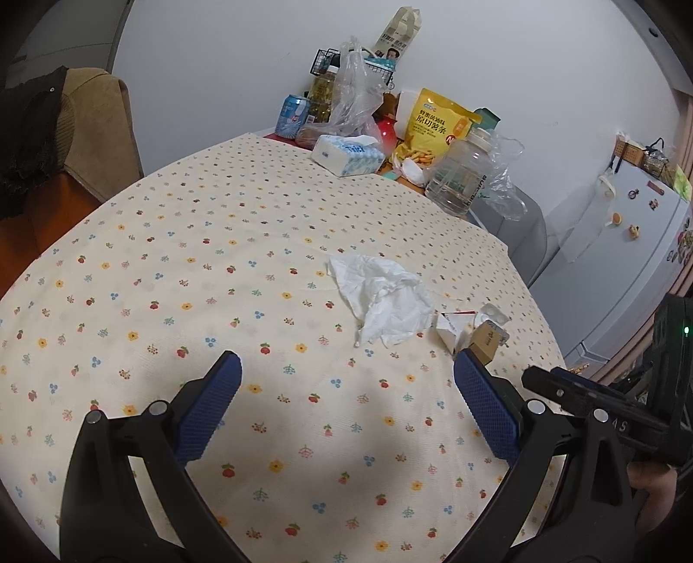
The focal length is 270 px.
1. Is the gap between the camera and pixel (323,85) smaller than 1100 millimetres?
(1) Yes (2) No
1
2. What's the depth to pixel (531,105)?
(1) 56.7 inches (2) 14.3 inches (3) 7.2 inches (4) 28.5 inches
4
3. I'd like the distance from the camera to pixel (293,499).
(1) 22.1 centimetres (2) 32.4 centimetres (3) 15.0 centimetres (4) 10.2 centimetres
4
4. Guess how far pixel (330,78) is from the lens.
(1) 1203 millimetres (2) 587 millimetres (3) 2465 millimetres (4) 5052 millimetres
2
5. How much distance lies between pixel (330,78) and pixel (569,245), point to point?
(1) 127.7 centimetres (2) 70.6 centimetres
1
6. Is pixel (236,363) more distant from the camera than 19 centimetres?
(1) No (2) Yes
1
